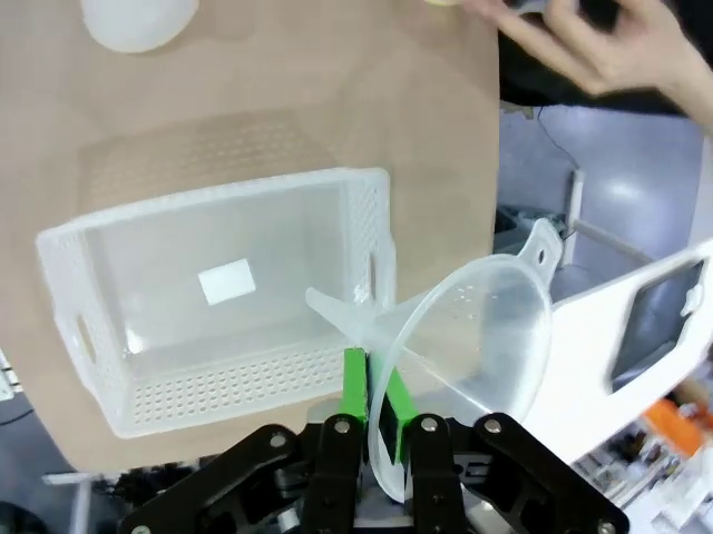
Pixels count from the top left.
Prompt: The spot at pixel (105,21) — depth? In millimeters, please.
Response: 245 millimeters

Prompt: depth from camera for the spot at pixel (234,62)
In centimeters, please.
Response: 30.7 centimeters

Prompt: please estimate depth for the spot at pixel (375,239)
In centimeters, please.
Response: 35.9 centimeters

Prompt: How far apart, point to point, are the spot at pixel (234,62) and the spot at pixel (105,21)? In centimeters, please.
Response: 12.8 centimeters

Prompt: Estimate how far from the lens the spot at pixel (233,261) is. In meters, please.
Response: 0.379 meters

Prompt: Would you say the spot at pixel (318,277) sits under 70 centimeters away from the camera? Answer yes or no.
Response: Yes

